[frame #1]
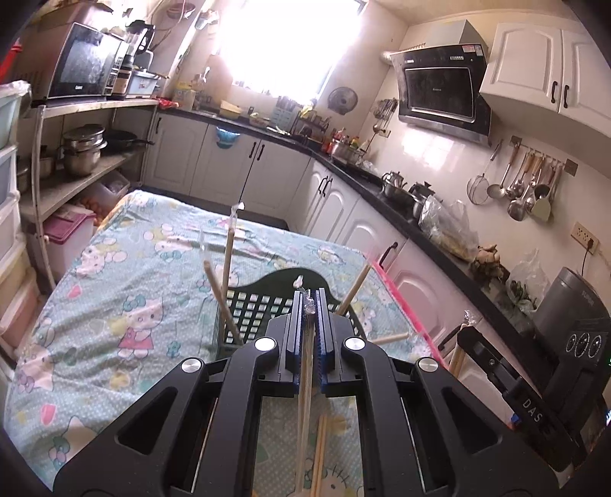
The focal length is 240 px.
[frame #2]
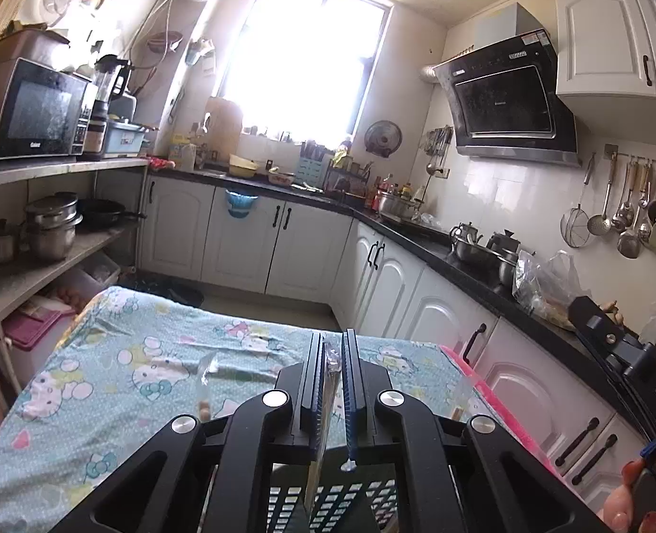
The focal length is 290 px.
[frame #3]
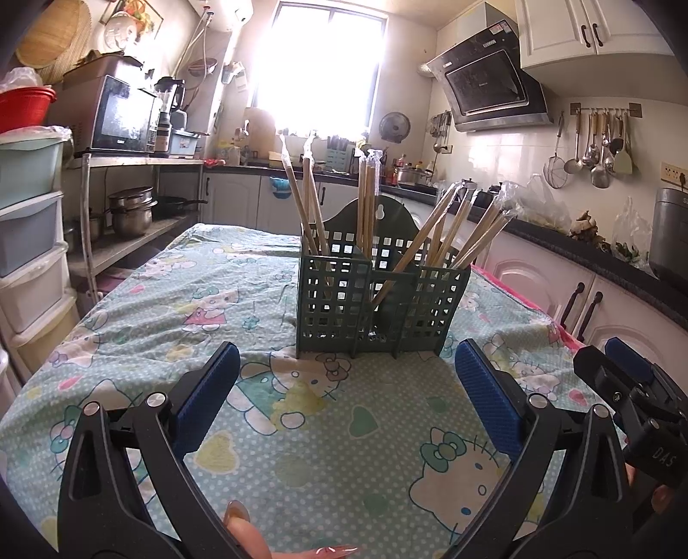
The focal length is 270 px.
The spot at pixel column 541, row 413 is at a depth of 5.4 cm.
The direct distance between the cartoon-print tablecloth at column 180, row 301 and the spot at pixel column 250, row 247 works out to 26.5 cm.
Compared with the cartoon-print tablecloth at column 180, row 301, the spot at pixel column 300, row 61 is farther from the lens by 158.0 cm.
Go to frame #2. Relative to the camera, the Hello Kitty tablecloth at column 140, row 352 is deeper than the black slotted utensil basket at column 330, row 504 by 19.4 cm.
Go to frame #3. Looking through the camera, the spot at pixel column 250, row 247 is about 54.5 cm away.
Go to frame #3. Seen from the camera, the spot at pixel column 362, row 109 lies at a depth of 214.0 cm.
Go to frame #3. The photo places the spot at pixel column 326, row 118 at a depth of 212.5 cm.
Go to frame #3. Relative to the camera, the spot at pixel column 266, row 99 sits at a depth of 196.3 cm.
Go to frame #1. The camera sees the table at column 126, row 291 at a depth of 28.8 cm.
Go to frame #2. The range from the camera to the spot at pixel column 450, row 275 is 81.7 cm.
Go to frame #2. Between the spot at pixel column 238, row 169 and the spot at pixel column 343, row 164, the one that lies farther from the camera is the spot at pixel column 343, row 164.
